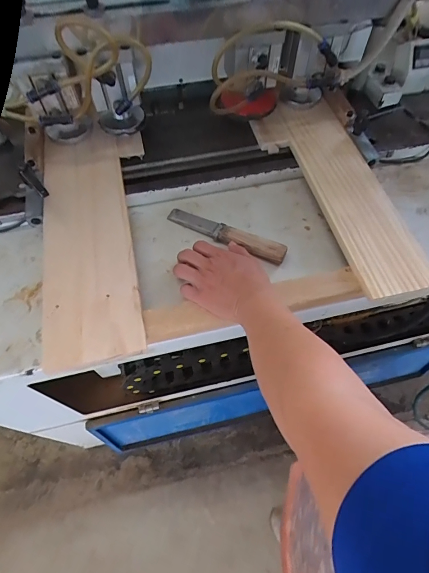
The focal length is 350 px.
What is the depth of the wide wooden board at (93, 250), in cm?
49.6
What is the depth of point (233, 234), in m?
0.53
